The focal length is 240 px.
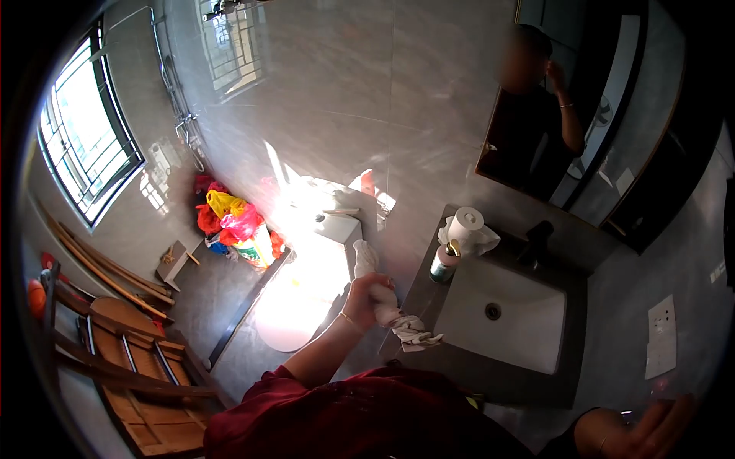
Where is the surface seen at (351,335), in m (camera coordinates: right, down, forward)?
(-0.053, 0.179, 0.379)

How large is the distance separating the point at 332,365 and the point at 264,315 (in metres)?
0.87

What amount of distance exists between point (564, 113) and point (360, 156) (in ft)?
2.43

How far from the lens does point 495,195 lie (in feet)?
1.96

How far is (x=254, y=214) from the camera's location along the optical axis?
1475 mm

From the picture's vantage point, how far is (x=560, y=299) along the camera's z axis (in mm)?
609

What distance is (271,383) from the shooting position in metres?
0.27

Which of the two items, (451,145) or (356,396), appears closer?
(356,396)

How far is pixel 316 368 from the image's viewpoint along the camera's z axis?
336mm

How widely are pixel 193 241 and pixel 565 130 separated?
8.429 ft

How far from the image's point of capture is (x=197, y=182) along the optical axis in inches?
59.43

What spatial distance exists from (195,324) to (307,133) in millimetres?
1685

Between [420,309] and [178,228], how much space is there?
2.13 meters

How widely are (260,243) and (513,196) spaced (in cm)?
155.1

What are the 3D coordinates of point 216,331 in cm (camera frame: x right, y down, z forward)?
(-119.1, 71.7, 128.9)

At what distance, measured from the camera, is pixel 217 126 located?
984 millimetres

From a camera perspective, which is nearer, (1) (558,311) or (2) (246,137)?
(1) (558,311)

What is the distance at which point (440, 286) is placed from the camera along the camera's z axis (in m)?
0.60

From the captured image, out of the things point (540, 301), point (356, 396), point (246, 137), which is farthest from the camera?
point (246, 137)

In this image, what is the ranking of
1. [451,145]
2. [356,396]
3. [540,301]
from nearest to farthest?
[356,396]
[451,145]
[540,301]

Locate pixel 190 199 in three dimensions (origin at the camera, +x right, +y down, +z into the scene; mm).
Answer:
(-1695, -291, 1575)

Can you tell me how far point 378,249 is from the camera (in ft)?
3.92
